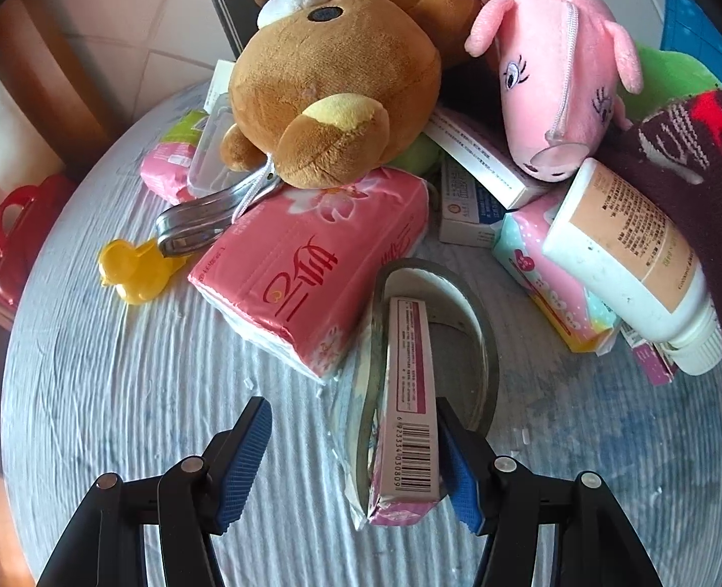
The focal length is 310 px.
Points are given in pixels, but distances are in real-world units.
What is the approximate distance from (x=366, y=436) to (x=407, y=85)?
0.431 feet

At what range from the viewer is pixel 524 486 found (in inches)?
2.35

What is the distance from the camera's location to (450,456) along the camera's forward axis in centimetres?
7.9

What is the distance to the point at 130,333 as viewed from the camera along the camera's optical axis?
0.639 feet

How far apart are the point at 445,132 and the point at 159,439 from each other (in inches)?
10.15

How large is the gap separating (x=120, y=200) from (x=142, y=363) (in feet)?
0.816

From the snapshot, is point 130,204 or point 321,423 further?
point 130,204

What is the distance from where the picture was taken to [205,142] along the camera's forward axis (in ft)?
0.652

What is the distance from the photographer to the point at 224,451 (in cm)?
7.4

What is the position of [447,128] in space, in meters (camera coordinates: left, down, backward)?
(-0.050, -0.095, -0.157)

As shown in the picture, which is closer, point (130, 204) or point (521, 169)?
point (521, 169)

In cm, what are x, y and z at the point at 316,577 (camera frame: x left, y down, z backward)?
(2.2, 14.5, -11.0)

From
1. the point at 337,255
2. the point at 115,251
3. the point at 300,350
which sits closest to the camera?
the point at 300,350

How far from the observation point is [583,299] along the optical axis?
0.430 feet

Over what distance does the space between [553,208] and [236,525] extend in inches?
9.73

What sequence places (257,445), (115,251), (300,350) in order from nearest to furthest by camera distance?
1. (257,445)
2. (300,350)
3. (115,251)

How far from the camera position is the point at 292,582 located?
10.9cm

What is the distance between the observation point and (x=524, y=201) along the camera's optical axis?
145mm

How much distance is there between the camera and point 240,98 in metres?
0.115

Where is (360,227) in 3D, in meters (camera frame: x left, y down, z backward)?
(0.000, -0.031, -0.143)

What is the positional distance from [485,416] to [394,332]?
0.163 ft

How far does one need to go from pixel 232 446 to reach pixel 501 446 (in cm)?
12.8

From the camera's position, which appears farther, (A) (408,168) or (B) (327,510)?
(A) (408,168)
